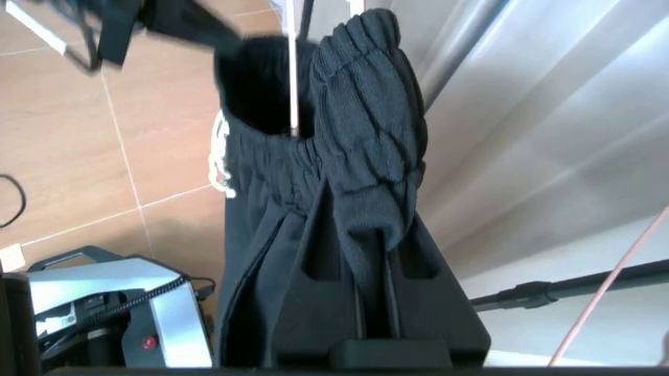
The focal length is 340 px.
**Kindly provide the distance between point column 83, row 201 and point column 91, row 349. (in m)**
0.544

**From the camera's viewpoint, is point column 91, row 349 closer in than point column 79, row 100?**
Yep

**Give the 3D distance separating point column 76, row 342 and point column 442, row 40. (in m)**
1.150

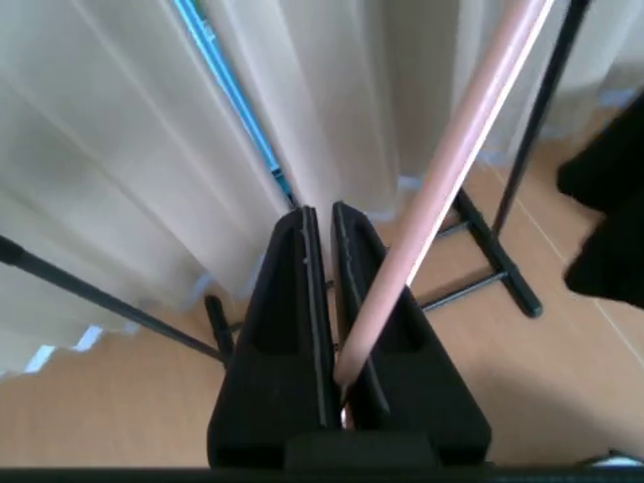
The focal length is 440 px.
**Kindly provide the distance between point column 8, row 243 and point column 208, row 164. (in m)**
0.442

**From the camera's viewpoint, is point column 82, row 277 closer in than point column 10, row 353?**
Yep

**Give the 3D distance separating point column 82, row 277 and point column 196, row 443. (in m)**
0.529

